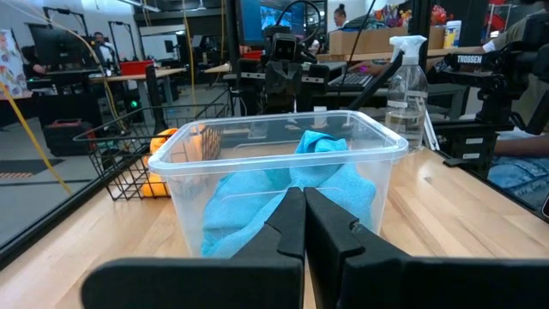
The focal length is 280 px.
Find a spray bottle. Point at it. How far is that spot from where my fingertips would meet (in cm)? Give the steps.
Where the fingertips would meet: pixel (302, 205), depth ≈ 11.0 cm
Spray bottle: pixel (407, 97), depth ≈ 61.9 cm
Forward = object depth − fingertip depth = 61.9 − 11.0 = 50.9 cm
Right of the fingertips ≈ 28.1 cm
Down from the fingertips ≈ -15.3 cm
Total distance = √(forward² + right² + down²) = √(50.9² + 28.1² + (-15.3)²) = 60.1 cm
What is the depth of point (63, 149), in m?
3.503
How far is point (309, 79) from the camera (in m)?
0.588
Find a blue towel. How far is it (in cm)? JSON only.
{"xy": [232, 231], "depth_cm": 33.2}
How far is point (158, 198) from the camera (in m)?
0.516
